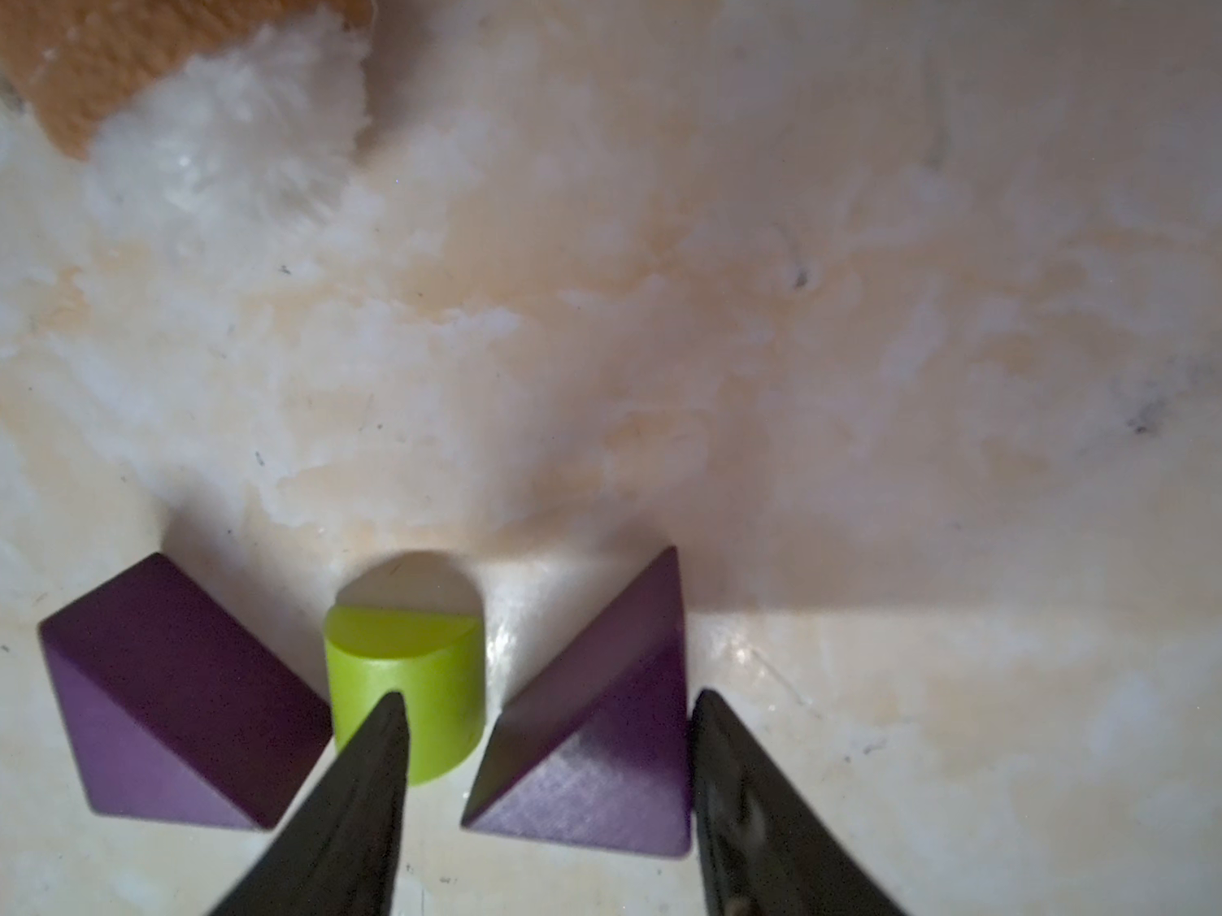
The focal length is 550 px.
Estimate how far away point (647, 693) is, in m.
0.089
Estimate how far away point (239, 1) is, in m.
0.070
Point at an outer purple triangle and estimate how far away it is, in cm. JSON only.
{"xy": [196, 724], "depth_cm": 11.2}
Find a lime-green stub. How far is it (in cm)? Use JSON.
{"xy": [418, 653], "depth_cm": 11.0}
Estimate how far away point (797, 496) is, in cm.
10.9
